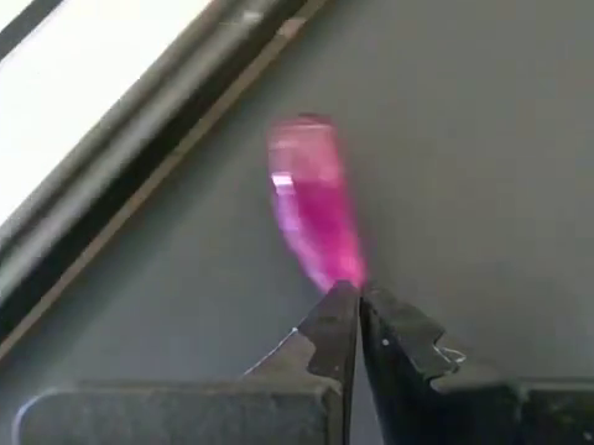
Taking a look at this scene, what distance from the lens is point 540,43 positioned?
0.407 ft

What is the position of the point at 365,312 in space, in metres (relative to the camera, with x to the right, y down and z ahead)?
(0.015, 0.020, 0.088)

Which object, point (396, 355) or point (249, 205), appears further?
point (249, 205)

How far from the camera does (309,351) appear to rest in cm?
6.6

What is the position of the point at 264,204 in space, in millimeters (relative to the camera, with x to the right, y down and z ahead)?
(-10, -6, 126)

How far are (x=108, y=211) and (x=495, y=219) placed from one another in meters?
0.12

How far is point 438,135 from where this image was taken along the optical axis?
0.12m

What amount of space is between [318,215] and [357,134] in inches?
1.32

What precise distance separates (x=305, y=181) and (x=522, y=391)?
81mm

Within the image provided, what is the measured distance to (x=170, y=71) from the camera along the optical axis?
4.89 inches

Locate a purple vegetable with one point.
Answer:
(317, 229)

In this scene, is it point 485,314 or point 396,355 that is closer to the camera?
point 396,355

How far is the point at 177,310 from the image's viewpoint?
124 mm

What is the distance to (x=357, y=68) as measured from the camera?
0.13 m

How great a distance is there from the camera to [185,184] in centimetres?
13.0

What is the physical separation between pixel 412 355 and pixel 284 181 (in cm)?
6.1

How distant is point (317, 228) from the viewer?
0.11m
